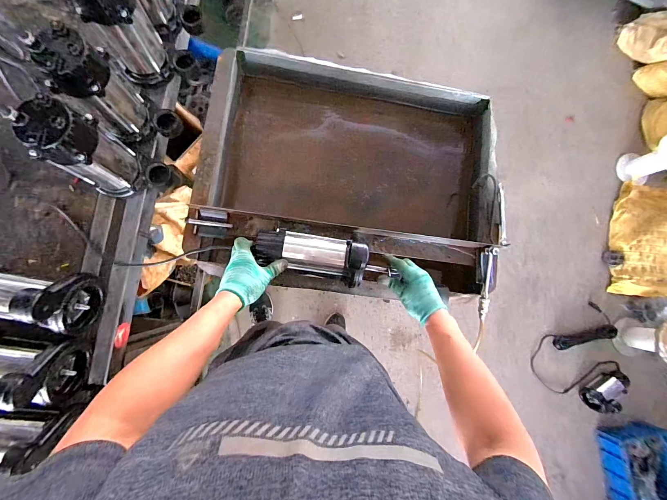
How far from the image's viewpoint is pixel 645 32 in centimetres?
155.1

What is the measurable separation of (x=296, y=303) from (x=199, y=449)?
1.19m

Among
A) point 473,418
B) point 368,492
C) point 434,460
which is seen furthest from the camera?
point 473,418

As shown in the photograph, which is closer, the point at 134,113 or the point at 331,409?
the point at 331,409

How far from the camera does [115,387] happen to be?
373 mm

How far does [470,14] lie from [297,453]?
2.06 metres

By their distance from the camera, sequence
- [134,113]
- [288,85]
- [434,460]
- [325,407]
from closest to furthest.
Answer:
1. [434,460]
2. [325,407]
3. [134,113]
4. [288,85]

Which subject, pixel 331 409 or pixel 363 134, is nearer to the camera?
pixel 331 409

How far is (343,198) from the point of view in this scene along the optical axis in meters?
0.94

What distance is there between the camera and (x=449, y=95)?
82.4cm

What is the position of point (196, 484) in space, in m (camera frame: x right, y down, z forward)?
(-0.103, 0.176, 0.228)

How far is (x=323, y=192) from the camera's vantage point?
36.83 inches

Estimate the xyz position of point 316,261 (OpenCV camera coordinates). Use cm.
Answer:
(-3.4, 2.4, 62.9)

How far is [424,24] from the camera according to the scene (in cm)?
155.6

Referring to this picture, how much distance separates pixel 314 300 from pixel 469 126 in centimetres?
96.2

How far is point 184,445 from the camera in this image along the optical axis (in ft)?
0.86

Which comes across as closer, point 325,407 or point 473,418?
point 325,407

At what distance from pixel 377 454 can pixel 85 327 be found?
65.0 cm

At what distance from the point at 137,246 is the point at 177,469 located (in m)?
0.59

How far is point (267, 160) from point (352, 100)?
29.4cm

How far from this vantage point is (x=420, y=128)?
34.41 inches

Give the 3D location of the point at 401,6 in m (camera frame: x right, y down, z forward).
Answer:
(0.360, -1.281, 1.593)

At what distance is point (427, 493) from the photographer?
253 mm
